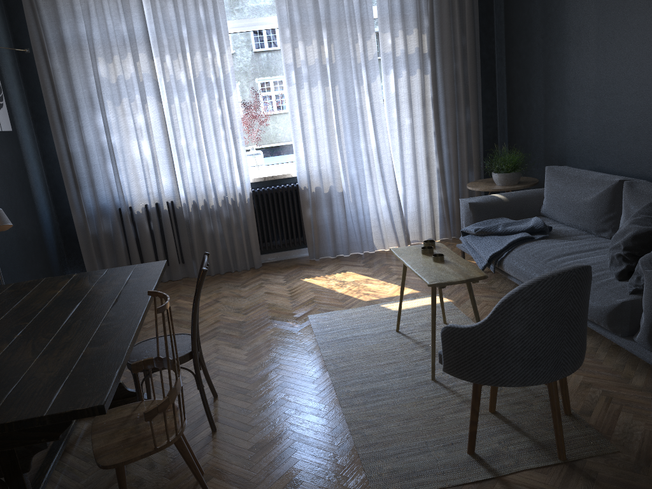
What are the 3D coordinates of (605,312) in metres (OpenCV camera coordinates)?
(1.35, 0.28, 2.73)

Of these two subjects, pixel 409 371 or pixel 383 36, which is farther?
pixel 383 36

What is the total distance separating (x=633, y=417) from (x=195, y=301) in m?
2.00

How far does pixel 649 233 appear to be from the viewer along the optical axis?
2745 mm

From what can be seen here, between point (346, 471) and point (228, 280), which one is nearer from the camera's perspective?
point (346, 471)

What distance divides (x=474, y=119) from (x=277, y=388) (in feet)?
11.3

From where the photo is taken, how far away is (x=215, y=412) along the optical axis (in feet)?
9.49

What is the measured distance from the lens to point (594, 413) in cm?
251

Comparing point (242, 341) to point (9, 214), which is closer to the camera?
point (242, 341)

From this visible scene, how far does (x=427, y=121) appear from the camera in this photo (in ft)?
17.3

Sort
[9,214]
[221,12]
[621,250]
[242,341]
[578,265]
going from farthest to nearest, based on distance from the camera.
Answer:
1. [221,12]
2. [9,214]
3. [242,341]
4. [621,250]
5. [578,265]

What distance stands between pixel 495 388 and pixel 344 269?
8.48 ft

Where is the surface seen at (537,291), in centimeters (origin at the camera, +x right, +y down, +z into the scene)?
(74, 13, 198)

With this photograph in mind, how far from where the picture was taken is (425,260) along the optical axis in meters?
3.16

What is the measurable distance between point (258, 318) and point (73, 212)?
6.94 ft

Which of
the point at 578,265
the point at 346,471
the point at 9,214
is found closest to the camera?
the point at 578,265

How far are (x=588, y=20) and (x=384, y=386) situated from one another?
9.84 feet

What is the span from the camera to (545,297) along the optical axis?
1992mm

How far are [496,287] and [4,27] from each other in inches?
176

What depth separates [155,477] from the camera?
7.96 feet

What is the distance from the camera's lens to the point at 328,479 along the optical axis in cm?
229

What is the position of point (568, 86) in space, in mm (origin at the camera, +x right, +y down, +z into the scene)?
(1869, -1285, 4355)

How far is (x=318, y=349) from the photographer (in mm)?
3487
